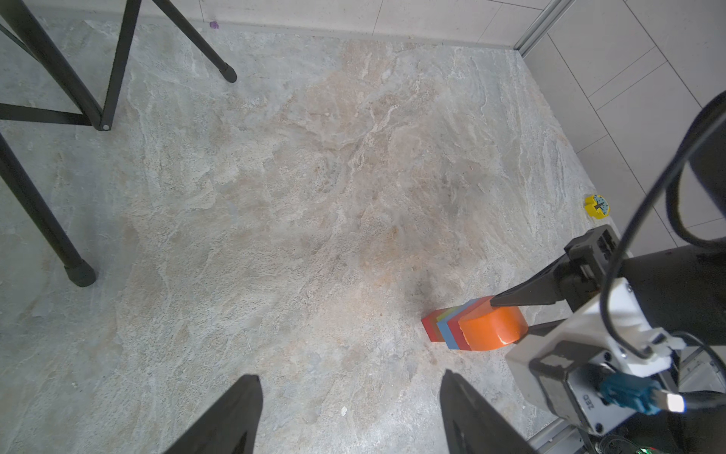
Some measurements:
| remaining fingertip advance to the blue wide brick at column 445, row 330 (inches) | 6.5 |
| the blue wide brick at column 445, row 330 lateral side relative to the gripper | right |
